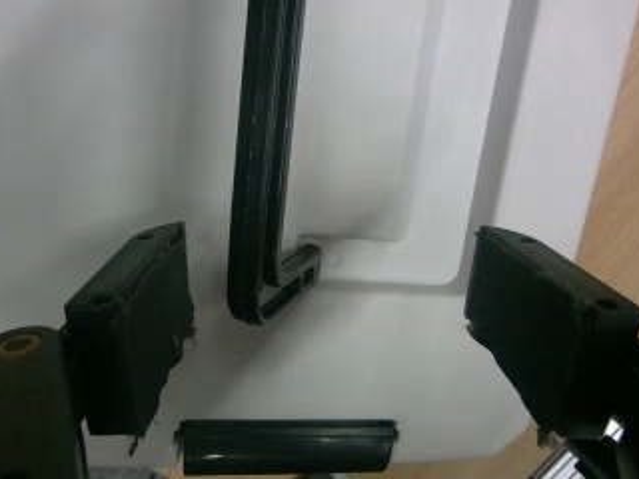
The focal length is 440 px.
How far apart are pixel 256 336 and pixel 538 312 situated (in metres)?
0.076

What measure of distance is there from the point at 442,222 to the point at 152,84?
0.298 feet

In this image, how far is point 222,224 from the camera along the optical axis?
4.67 inches

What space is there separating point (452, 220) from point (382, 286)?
0.029m

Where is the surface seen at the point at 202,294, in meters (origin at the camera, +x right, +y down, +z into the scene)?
(-0.033, 0.016, 0.121)

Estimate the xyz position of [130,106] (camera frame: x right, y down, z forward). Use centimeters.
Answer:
(-4.9, -3.4, 10.9)

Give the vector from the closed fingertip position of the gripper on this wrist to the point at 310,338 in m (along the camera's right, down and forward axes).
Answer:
(-0.005, 0.022, 0.017)

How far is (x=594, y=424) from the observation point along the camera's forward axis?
3.00 inches

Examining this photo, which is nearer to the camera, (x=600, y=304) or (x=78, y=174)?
(x=600, y=304)

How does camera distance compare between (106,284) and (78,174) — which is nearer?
(106,284)

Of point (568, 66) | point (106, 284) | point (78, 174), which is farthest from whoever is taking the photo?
point (568, 66)

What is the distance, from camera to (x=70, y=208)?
4.33 inches

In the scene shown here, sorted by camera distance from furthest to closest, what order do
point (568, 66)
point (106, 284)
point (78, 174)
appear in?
point (568, 66) → point (78, 174) → point (106, 284)

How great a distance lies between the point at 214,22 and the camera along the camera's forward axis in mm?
108

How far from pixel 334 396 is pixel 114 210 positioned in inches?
3.39

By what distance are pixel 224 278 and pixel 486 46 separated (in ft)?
0.325

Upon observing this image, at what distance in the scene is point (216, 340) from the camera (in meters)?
0.126

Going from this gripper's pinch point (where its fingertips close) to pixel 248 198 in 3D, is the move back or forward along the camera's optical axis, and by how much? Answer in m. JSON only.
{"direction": "back", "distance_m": 0.036}

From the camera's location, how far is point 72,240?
11.2 cm

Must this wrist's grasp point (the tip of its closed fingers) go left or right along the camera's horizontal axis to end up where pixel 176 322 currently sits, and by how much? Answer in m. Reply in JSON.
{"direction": "left", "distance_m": 0.031}

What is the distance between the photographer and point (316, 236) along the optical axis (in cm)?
12.6

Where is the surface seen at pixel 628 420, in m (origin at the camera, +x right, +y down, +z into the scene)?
(0.049, 0.029, 0.072)

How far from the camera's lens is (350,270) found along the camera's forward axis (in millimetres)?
131

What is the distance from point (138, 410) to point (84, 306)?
0.020m

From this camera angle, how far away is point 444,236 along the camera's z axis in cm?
13.6

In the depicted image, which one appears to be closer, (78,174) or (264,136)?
(264,136)

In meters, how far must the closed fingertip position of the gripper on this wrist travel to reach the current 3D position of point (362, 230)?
0.021
